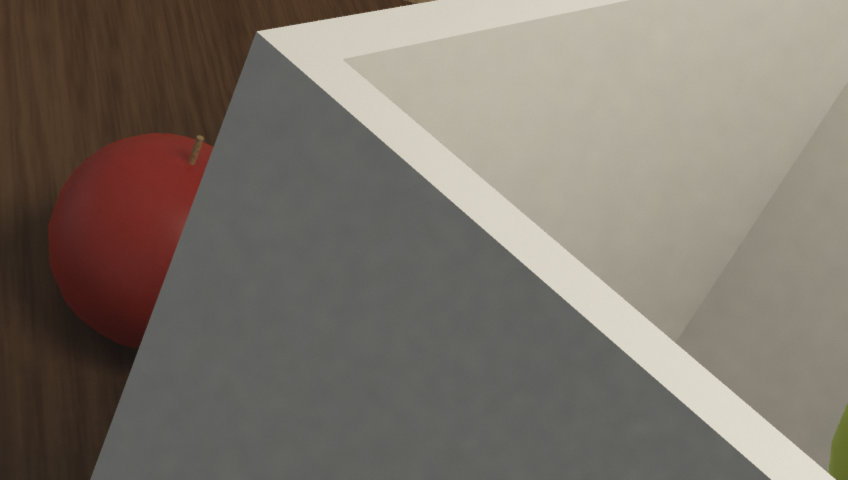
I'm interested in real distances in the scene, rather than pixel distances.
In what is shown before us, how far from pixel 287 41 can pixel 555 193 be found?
0.412ft

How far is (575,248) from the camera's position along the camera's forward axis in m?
0.373

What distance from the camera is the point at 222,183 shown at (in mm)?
236

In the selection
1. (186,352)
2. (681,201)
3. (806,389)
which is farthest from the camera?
(806,389)

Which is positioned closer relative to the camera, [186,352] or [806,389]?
[186,352]

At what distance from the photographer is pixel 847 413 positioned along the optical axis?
37.9cm

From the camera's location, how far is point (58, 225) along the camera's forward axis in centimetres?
45.6

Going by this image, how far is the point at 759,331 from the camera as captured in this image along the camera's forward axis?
0.508 m

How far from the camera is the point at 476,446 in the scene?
21.4 centimetres

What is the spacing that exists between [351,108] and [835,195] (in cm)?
30.3

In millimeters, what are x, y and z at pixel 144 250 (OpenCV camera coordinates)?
(-88, 3, 442)

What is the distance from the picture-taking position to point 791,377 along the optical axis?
1.654 ft

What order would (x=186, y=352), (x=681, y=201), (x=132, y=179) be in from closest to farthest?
(x=186, y=352), (x=681, y=201), (x=132, y=179)

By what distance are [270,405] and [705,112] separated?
18.2 cm

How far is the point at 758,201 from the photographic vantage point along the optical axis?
483 mm

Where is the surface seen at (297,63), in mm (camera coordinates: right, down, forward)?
(-20, -27, 219)

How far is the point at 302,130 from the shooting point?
221 mm

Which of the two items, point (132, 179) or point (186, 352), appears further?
point (132, 179)

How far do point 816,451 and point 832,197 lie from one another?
94 millimetres

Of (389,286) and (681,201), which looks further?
(681,201)

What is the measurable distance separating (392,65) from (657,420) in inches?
3.19

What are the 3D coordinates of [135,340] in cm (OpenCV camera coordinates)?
(-9.4, 3.3, 46.1)

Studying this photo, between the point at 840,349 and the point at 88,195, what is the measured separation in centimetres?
26.0
